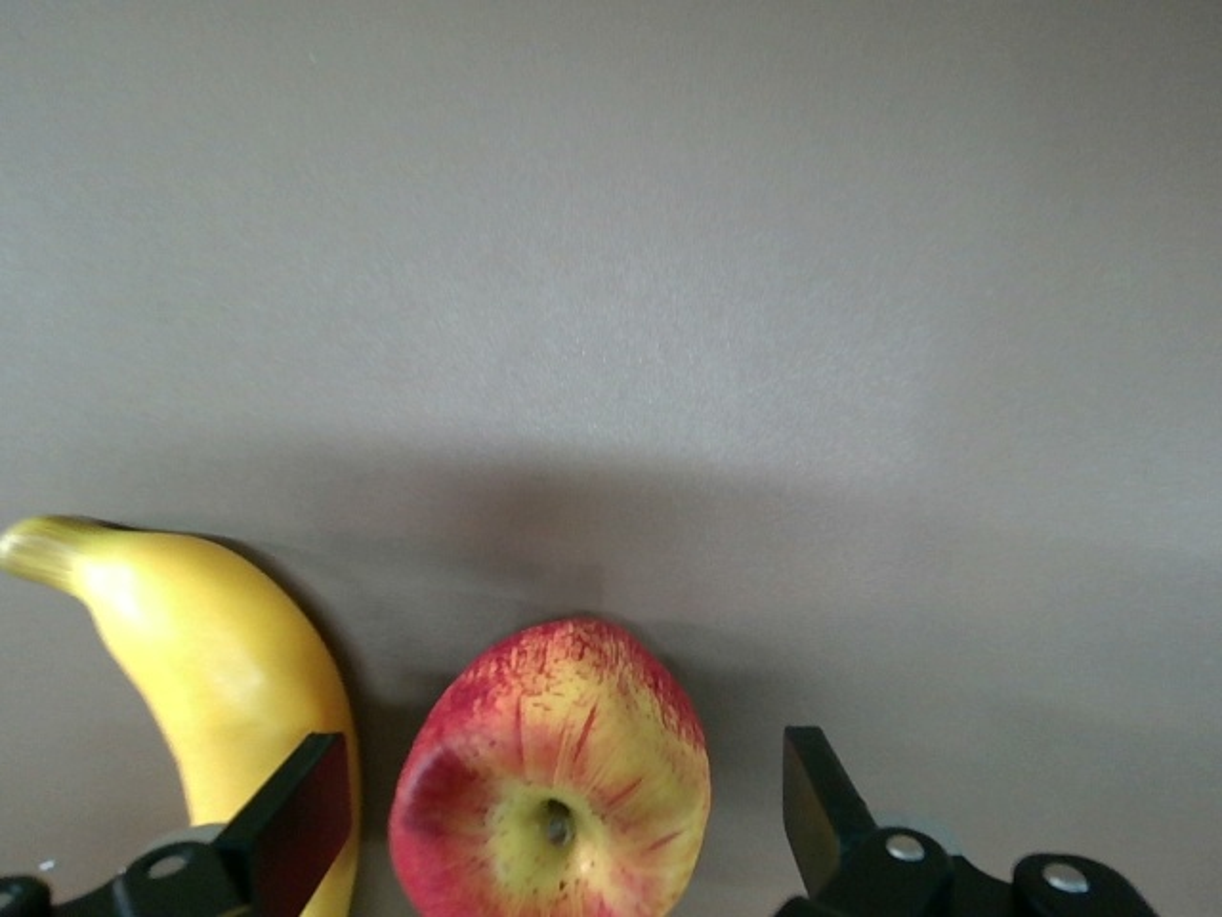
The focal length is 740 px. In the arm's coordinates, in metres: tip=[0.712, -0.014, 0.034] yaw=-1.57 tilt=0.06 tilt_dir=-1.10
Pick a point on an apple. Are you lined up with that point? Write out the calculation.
Apple: at (554, 793)
Where the gripper would land: (570, 746)
Error right in the picture ≈ -0.004 m
Error up in the picture ≈ -0.005 m
Picture right, in the arm's axes = (cos(yaw), sin(yaw)) = (cos(-1.57), sin(-1.57)) = (0.001, -1.000)
Picture up, in the arm's axes = (-sin(yaw), cos(yaw)) = (1.000, 0.001)
Move = error right * picture right + error up * picture up = -0.004 * (0.001, -1.000) + (-0.005) * (1.000, 0.001) = (-0.005, 0.004) m
Goal = tip + move = (0.712, -0.014) + (-0.005, 0.004) = (0.707, -0.010) m
Length of the move = sqrt((-0.005)^2 + 0.004^2) = 0.006 m
Lined up (within 0.02 m)? 0.006 < 0.02, so yes
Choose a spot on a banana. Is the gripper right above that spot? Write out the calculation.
Banana: at (210, 669)
Where the gripper would land: (570, 746)
Error right in the picture ≈ -0.085 m
Error up in the picture ≈ 0.016 m
Picture right, in the arm's axes = (cos(yaw), sin(yaw)) = (cos(-1.57), sin(-1.57)) = (0.001, -1.000)
Picture up, in the arm's axes = (-sin(yaw), cos(yaw)) = (1.000, 0.001)
Move = error right * picture right + error up * picture up = -0.085 * (0.001, -1.000) + 0.016 * (1.000, 0.001) = (0.016, 0.085) m
Goal = tip + move = (0.712, -0.014) + (0.016, 0.085) = (0.728, 0.071) m
Length of the move = sqrt(0.016^2 + 0.085^2) = 0.086 m
Lined up (within 0.02 m)? 0.086 >= 0.02, so no
